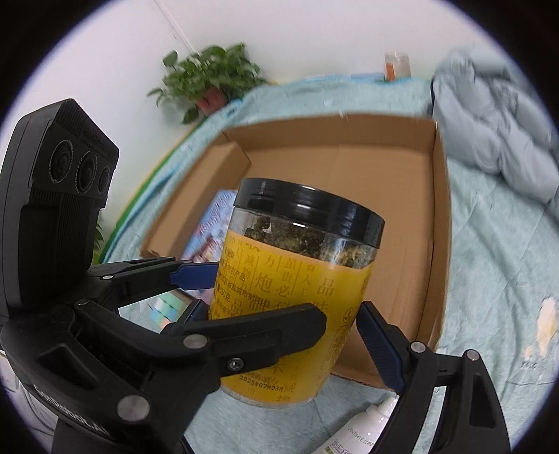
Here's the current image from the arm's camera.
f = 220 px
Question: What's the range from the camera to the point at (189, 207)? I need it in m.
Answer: 0.334 meters

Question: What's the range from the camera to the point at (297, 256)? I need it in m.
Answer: 0.083 meters

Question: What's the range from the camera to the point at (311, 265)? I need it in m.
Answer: 0.083 meters

